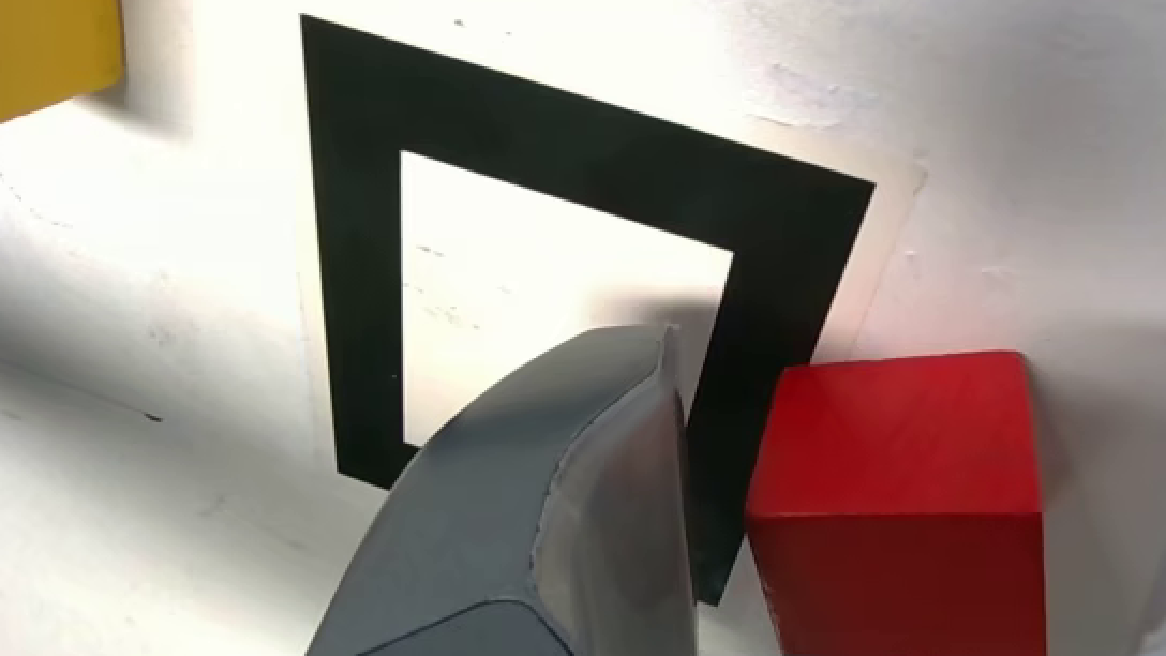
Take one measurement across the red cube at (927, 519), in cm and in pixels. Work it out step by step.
Actual span ≈ 3.9 cm
Endpoints: (749, 529), (1042, 514)
Apparent span = sqrt((1042 - 749)^2 + (529 - 514)^2) = 293 px
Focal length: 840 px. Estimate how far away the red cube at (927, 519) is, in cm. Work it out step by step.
Distance = focal length * actual span / apparent span = 840 * 3.9 / 293 = 11.2 cm
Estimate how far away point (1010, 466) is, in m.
0.115
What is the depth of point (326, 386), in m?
0.187
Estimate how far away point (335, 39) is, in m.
0.137
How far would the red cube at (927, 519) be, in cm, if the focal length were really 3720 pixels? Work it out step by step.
Distance = focal length * actual span / apparent span = 3720 * 3.9 / 293 = 49.5 cm
